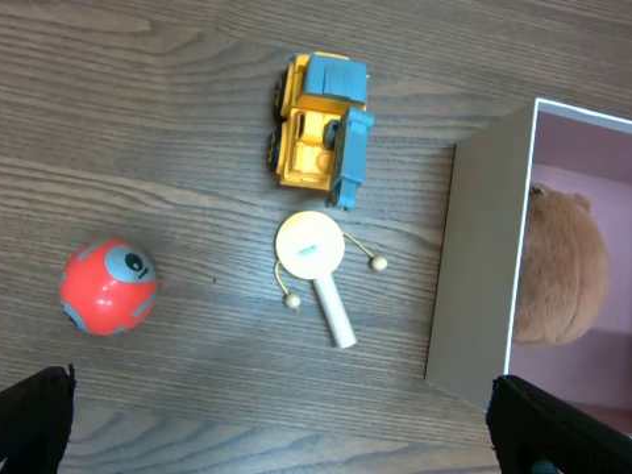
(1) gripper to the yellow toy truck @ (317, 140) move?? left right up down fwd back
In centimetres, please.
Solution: right: 2.1 centimetres, up: 0.8 centimetres, forward: 20.0 centimetres
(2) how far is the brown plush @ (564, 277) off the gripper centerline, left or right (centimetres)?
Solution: right: 17.1 centimetres
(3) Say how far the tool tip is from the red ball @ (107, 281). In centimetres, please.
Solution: 18.2 centimetres
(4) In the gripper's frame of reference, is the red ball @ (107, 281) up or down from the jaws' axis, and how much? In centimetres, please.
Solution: down: 5.9 centimetres
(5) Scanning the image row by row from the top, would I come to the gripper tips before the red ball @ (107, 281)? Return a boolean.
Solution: false
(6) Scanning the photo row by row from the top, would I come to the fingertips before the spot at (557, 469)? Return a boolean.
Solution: true
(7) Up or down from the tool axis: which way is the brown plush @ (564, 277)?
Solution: down
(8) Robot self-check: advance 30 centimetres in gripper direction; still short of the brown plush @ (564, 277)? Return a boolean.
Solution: false
